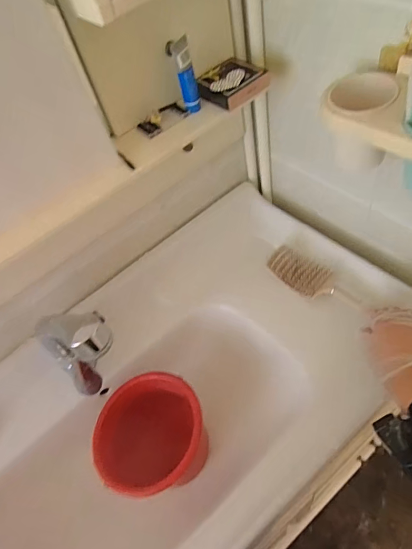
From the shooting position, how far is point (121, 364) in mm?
753

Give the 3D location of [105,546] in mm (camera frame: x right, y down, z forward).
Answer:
(-185, 498, 704)

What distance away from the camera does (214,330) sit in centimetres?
76.7

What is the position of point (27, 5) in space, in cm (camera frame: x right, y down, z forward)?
(-18.9, -28.4, 40.5)

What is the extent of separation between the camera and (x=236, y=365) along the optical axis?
0.742 m

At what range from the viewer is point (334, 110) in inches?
18.24

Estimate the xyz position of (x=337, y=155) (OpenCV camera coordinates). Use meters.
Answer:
(0.179, -0.162, 0.524)

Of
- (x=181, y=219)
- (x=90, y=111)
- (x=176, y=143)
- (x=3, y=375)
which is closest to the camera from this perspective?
(x=90, y=111)

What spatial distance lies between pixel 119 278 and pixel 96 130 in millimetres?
333

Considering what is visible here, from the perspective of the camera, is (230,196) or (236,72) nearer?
(236,72)

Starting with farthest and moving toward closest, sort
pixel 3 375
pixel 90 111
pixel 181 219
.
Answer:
pixel 181 219
pixel 3 375
pixel 90 111

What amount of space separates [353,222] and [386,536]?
0.962 meters

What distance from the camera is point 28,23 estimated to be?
0.414 meters

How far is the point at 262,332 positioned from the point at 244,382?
10.2cm

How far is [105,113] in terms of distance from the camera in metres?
0.549

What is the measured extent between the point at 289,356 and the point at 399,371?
204 millimetres

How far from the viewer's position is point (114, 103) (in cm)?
55.4

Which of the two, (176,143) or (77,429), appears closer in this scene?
(176,143)

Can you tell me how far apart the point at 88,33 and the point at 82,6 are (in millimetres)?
90

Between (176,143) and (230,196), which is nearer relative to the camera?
(176,143)

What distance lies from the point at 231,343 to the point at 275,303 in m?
0.119

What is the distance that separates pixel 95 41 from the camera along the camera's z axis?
0.493 metres

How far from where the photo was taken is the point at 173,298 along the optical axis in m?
0.784
